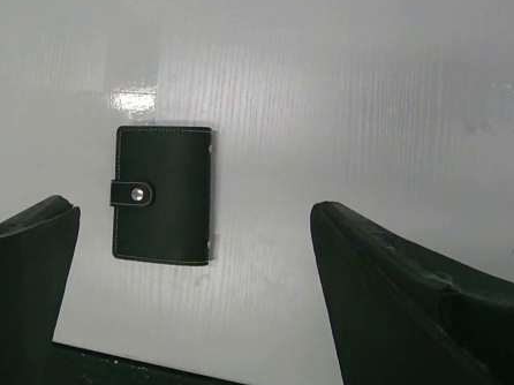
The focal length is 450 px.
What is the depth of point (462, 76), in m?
0.31
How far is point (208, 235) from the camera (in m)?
0.34
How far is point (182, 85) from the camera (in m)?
0.36
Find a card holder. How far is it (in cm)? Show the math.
Pixel: (160, 188)
Opposite edges: (159, 261), (162, 125)
Size in pixels = √((162 - 159)² + (261 - 125)²) = 136 px
Real size ≈ 10.2 cm
Distance = focal length · real size / size in pixels = 450 · 10.2 / 136 = 33.8 cm
